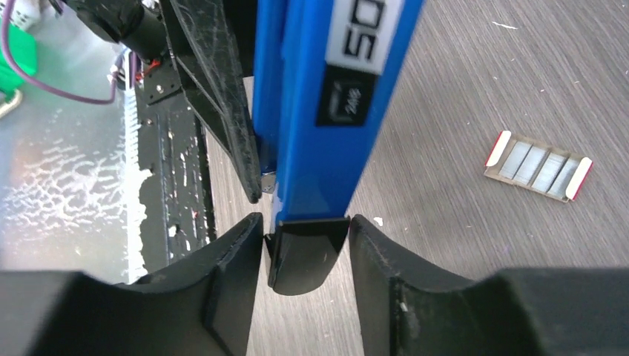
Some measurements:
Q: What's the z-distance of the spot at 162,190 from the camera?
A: Close to 43.4 centimeters.
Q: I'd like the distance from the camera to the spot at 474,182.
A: That's 30.0 centimeters.
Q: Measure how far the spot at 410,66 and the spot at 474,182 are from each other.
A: Straight line: 14.7 centimeters.
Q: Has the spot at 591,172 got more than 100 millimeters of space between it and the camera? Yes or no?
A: yes
